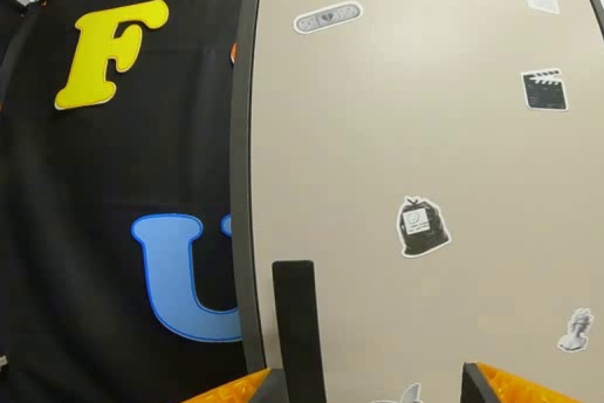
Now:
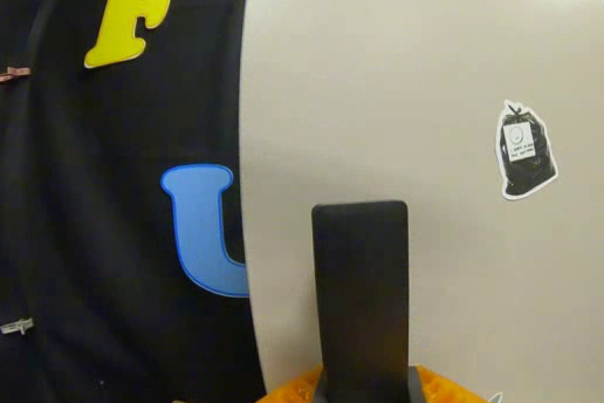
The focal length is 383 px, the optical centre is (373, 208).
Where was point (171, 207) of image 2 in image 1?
[142, 255]
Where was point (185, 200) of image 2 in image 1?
[156, 248]
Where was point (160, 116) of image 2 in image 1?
[129, 163]
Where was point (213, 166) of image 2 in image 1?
[185, 217]
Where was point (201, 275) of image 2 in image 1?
[173, 321]
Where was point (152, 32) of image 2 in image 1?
[122, 76]
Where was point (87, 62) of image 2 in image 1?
[57, 103]
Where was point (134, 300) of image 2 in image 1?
[106, 341]
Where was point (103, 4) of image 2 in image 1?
[75, 41]
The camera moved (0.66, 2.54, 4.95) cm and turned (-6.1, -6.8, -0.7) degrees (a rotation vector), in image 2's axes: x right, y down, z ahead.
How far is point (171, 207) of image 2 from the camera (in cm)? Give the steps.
Same point in image 1: (142, 255)
Lens distortion: too large to triangulate
Estimated depth ≈ 66.3 cm
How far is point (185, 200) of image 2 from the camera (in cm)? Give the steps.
Same point in image 1: (156, 248)
Lens distortion: too large to triangulate
Estimated depth ≈ 66.2 cm
